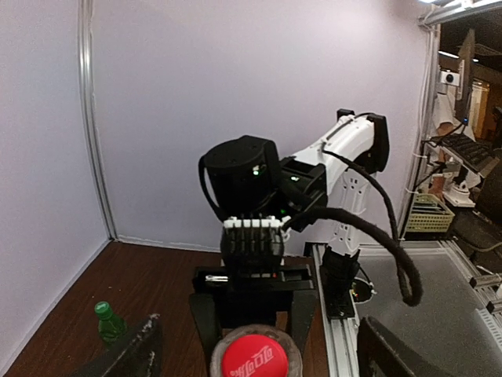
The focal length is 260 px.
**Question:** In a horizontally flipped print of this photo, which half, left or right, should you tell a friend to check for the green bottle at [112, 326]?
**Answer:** right

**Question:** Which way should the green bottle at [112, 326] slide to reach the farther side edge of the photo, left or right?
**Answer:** right

